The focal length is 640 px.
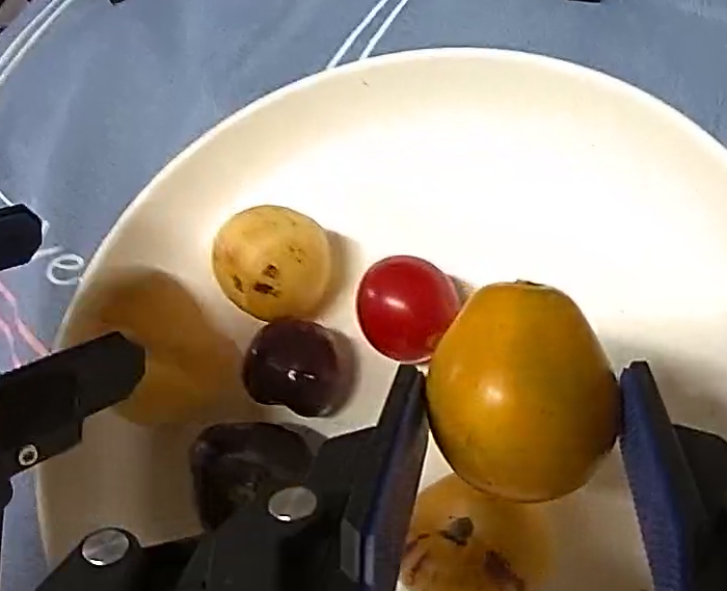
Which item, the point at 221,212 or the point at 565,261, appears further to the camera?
the point at 221,212

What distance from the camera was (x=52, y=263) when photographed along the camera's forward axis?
287 mm

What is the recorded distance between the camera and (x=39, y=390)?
12.1cm

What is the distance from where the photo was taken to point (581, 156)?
18.9 cm

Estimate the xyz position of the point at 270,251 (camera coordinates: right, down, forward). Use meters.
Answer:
(-0.029, -0.013, 0.194)

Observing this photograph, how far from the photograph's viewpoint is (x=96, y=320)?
0.226m

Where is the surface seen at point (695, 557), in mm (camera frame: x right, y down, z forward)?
(36, 32, 63)

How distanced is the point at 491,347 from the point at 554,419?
0.052 feet

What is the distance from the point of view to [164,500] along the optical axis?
0.211 m

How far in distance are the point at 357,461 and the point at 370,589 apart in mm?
22

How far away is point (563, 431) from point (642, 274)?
0.309 feet

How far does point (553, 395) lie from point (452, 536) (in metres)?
0.061

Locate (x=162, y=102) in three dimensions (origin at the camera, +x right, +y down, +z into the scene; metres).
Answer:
(-0.108, -0.095, 0.312)

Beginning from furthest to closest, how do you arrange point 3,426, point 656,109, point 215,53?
point 215,53, point 656,109, point 3,426

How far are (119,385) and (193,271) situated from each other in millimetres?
103

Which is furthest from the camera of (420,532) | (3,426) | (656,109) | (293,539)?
(656,109)

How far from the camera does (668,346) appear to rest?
0.163 m

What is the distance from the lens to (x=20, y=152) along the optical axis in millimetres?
352

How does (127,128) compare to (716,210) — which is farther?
(127,128)

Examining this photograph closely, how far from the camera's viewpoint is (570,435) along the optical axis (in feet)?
0.323

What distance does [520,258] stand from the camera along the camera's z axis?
196 mm

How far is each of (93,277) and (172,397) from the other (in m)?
0.061

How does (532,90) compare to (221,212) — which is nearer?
(532,90)
